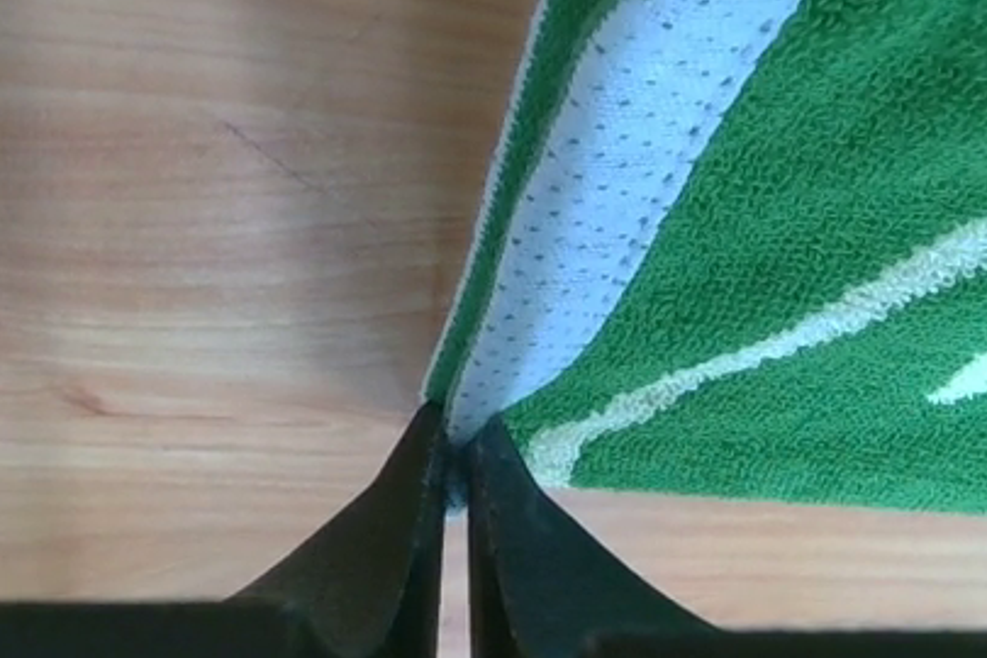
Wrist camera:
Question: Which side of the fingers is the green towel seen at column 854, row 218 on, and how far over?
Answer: Approximately 47 mm right.

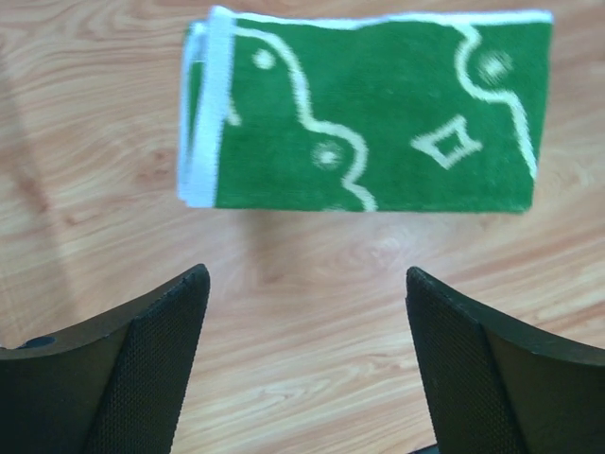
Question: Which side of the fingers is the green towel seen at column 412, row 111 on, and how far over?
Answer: Approximately 71 mm right.

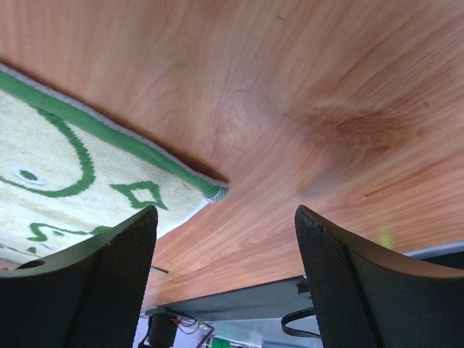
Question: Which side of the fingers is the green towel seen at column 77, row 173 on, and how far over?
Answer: Approximately 91 mm left.

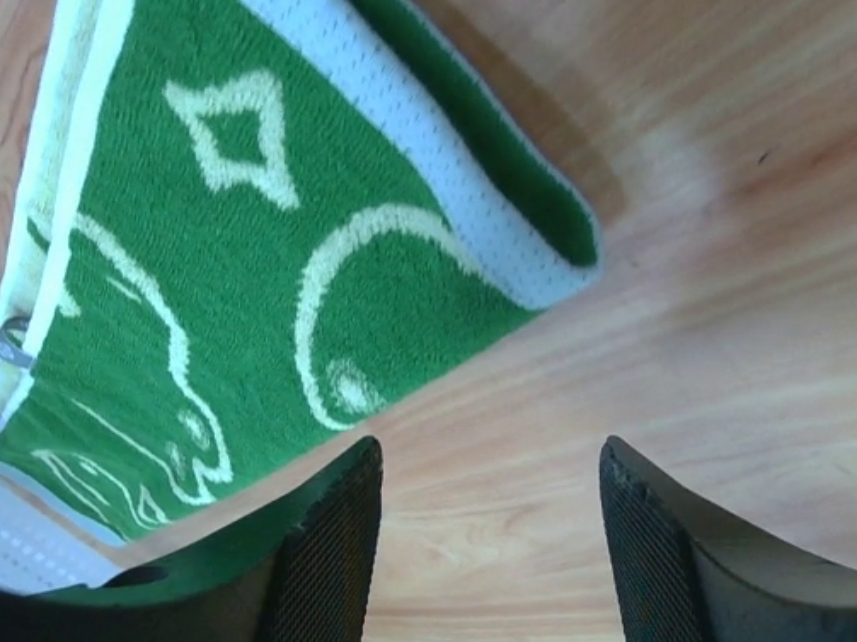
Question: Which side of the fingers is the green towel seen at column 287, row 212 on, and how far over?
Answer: Approximately 51 mm left.

